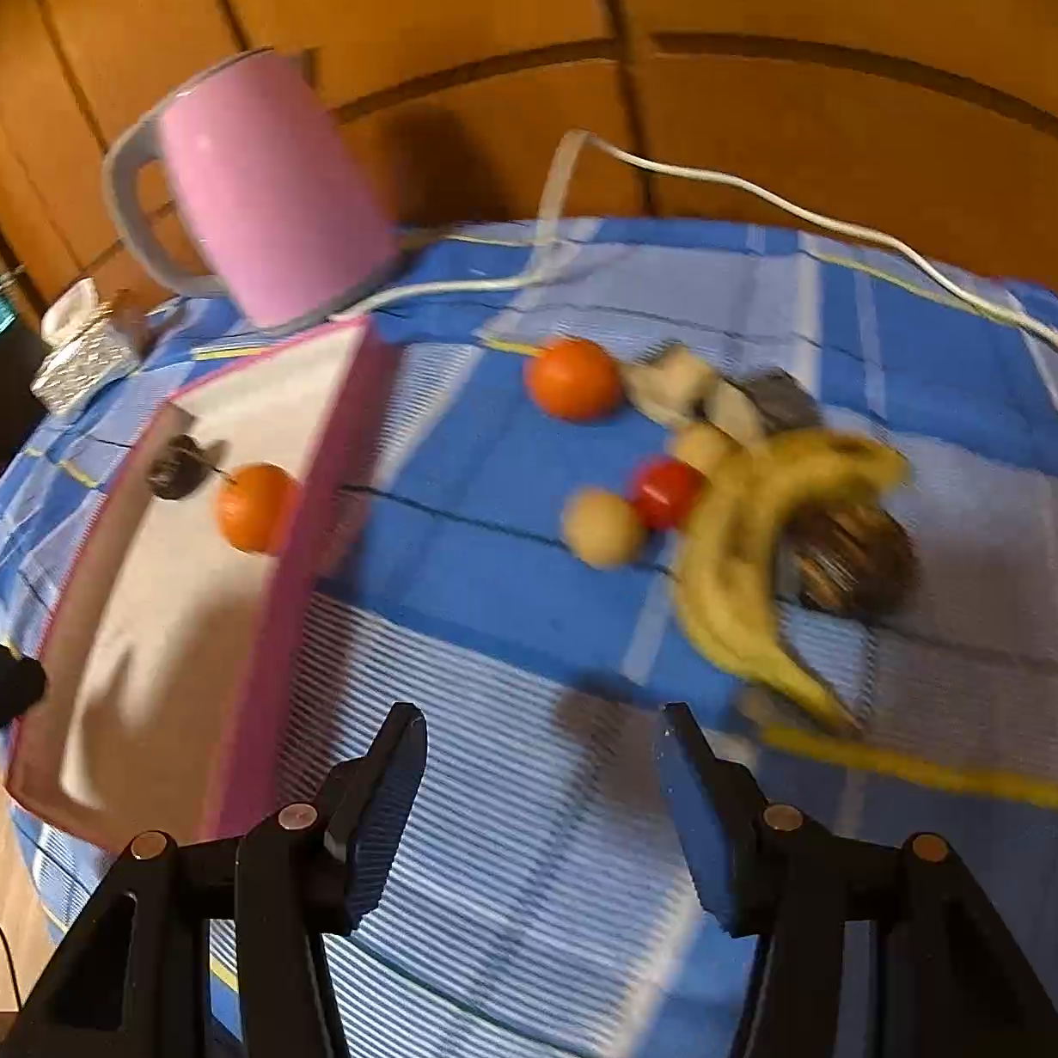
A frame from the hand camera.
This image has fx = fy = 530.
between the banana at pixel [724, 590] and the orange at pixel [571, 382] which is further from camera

the orange

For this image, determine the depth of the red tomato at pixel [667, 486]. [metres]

around 0.180 m

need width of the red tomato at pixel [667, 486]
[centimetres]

around 2.3 cm

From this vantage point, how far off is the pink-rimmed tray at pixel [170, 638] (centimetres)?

around 21.2 cm

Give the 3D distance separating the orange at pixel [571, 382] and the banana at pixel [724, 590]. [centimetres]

around 11.1 cm

